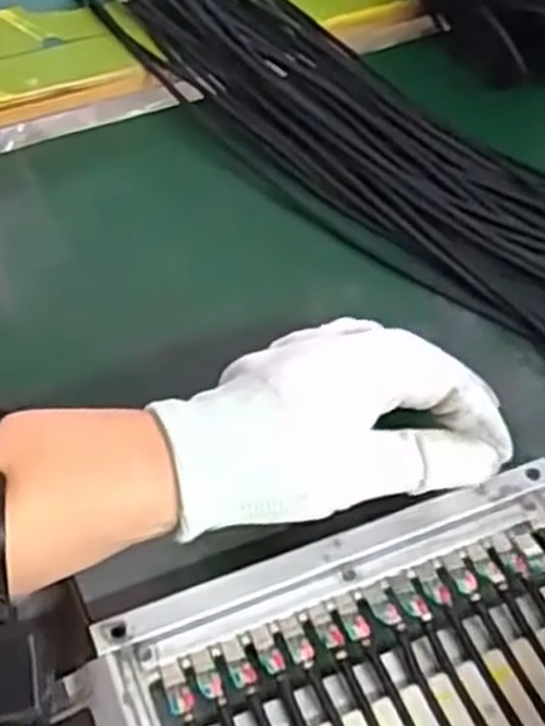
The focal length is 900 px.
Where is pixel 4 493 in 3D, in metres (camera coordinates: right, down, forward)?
(-0.094, 0.046, 0.312)

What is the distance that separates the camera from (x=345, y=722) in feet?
1.123

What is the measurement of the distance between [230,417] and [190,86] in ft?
0.858

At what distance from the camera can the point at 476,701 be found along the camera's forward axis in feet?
1.173

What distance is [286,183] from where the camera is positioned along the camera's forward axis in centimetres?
49.7

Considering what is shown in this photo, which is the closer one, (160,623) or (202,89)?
(160,623)

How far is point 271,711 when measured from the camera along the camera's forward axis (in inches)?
13.53

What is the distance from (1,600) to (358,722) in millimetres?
133

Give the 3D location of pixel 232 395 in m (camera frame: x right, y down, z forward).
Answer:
(-0.016, 0.012, 0.344)

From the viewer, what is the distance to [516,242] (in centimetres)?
48.7

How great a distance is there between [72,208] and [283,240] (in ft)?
0.372

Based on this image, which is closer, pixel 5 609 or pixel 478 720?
pixel 5 609

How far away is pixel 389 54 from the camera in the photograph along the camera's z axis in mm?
579

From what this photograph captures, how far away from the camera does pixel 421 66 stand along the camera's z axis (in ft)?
1.911

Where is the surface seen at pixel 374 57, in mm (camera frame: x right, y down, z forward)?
(65, -198, 574)

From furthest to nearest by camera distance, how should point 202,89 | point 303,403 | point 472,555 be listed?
point 202,89, point 472,555, point 303,403

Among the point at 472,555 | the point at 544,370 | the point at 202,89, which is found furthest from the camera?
the point at 202,89

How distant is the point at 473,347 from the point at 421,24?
25.9 centimetres

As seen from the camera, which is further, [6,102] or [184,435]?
[6,102]

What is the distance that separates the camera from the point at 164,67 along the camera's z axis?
0.519 m

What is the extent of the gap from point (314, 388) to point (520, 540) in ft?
0.360

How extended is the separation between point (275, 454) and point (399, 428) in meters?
0.052

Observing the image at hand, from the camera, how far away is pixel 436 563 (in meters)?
0.382
